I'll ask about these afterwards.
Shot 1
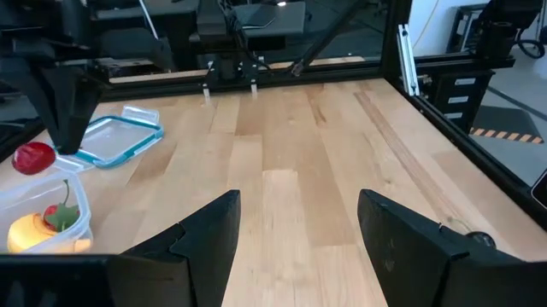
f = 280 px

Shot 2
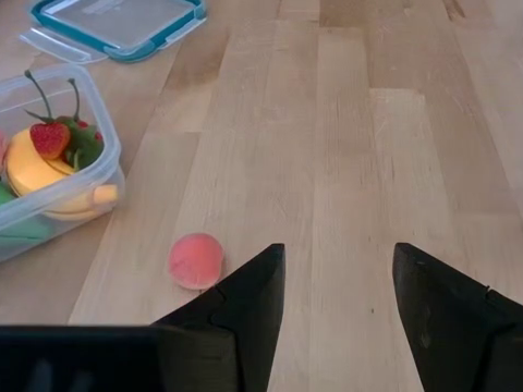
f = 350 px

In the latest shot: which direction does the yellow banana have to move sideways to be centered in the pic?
Right
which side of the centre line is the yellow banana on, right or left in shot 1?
Left
